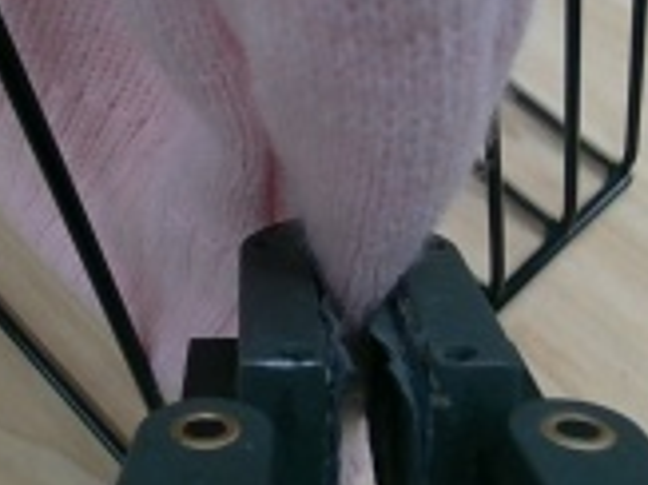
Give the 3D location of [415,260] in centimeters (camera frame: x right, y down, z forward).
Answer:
(1.0, 0.2, 9.6)

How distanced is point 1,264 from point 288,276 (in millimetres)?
135

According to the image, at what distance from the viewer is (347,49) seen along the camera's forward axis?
0.249 feet

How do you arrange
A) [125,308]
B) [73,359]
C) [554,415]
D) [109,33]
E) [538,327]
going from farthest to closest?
1. [538,327]
2. [73,359]
3. [125,308]
4. [109,33]
5. [554,415]

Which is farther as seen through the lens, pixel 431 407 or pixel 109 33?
pixel 109 33

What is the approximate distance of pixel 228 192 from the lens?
111mm

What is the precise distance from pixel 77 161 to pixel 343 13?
0.08 metres

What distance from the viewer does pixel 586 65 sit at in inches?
10.95

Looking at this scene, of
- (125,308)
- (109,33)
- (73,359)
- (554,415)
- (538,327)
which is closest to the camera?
(554,415)

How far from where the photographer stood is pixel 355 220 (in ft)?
0.29

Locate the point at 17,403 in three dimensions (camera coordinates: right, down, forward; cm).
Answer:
(-6.8, 3.6, 18.9)

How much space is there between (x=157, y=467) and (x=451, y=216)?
17.9 cm

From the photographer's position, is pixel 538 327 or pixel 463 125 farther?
pixel 538 327

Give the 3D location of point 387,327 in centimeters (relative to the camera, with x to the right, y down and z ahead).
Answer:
(0.6, 0.9, 9.1)

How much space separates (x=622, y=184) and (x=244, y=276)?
0.18 meters

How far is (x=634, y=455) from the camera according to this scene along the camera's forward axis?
0.223 ft

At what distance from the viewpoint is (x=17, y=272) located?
0.20m

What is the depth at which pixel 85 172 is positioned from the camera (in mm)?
139

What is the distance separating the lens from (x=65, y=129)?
134 mm

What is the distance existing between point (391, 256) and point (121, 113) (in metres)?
0.06

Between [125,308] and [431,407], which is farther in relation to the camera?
[125,308]

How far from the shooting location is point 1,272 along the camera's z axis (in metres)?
0.20

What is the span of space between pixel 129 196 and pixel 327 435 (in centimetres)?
7.2
